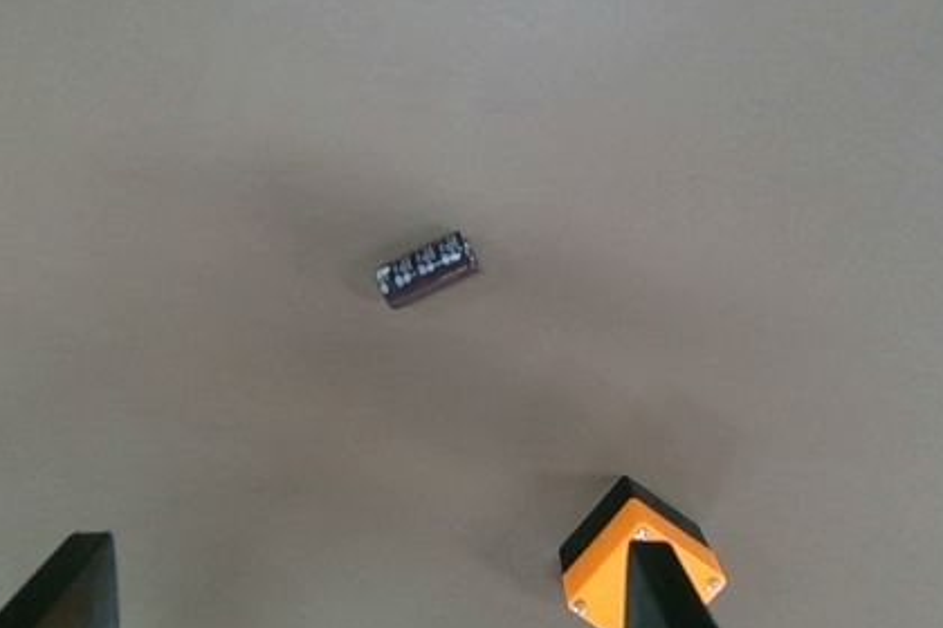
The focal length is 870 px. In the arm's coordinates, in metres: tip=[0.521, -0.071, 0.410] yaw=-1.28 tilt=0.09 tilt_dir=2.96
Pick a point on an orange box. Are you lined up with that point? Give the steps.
Orange box: at (627, 516)
Spot straight below the gripper: (438, 215)
Error right in the image ≈ 0.121 m
Error up in the image ≈ -0.194 m
Image right, in the arm's axes = (cos(yaw), sin(yaw)) = (cos(-1.28), sin(-1.28)) = (0.287, -0.958)
Image up, in the arm's axes = (-sin(yaw), cos(yaw)) = (0.958, 0.287)
Move = error right × image right + error up × image up = 0.121 × (0.287, -0.958) + (-0.194) × (0.958, 0.287) = (-0.151, -0.172) m
Target = tip + move = (0.521, -0.071) + (-0.151, -0.172) = (0.370, -0.243) m
Length of the move = √((-0.151)² + (-0.172)²) = 0.229 m
Lined up (within 0.02 m)? 0.229 ≥ 0.02, so no
